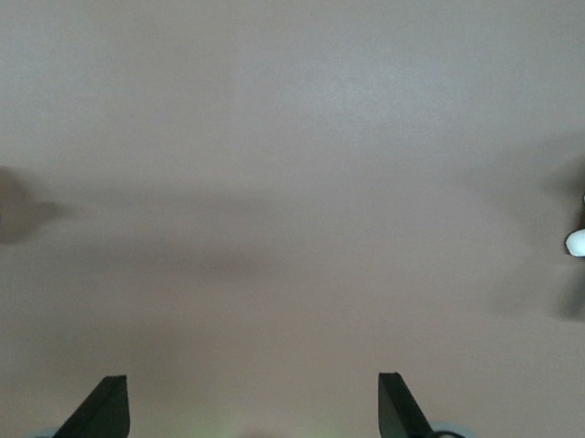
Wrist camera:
<question>What's the z-distance of the spot at pixel (520, 3) from the camera?</question>
<answer>587mm</answer>
<question>Are the camera and the spot at pixel (113, 357) separated by more than 1000mm? (yes/no)</question>
<answer>no</answer>
<question>Guess how far the spot at pixel (196, 192) is from the lens.</question>
<answer>646mm</answer>
<question>So how far away from us is the spot at pixel (482, 141) in this picture?</question>
<answer>623mm</answer>
<question>How far away from the viewer does the spot at pixel (51, 410) sit?</question>
<answer>723mm</answer>
<question>depth of the spot at pixel (4, 305)</question>
<answer>686mm</answer>
<question>depth from camera for the spot at pixel (209, 264)</question>
<answer>667mm</answer>
